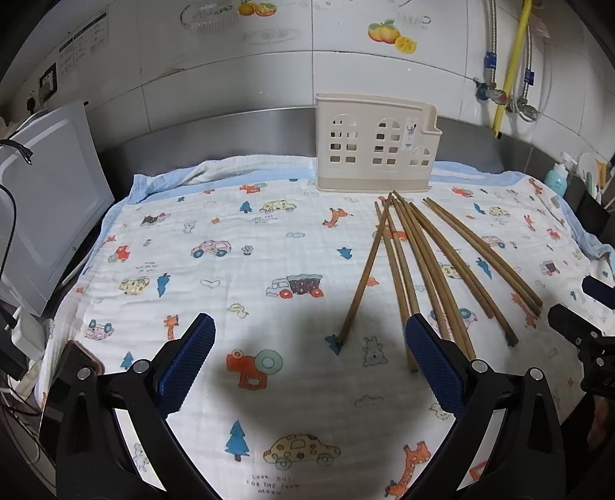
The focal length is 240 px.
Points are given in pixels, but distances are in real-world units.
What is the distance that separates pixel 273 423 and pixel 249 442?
0.080 feet

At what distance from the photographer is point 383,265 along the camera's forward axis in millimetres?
244

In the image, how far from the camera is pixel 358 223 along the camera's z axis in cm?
29.5

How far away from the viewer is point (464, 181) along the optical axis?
1.312 feet

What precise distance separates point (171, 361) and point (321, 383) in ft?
0.402

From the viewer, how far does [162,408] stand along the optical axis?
0.053 meters

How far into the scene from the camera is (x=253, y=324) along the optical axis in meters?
0.194

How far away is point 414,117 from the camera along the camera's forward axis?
0.877 ft

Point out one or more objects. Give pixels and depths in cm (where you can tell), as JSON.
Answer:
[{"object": "cream perforated utensil holder", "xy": [374, 142], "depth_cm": 29.7}, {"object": "white appliance", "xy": [42, 215]}, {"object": "cloth", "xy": [230, 277], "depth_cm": 23.3}]

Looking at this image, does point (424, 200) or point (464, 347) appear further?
point (424, 200)

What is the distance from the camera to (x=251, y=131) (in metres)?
0.374

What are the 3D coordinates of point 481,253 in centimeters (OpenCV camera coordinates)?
(22.2, 0.6, 24.9)

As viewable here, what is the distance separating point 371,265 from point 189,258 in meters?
0.206

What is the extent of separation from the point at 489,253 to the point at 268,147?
0.396 meters

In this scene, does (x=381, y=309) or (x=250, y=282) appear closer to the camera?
(x=381, y=309)

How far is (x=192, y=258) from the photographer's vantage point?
9.97 inches

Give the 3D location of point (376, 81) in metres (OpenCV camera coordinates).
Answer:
(0.125, -0.313, 0.351)

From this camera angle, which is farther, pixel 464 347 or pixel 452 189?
pixel 452 189
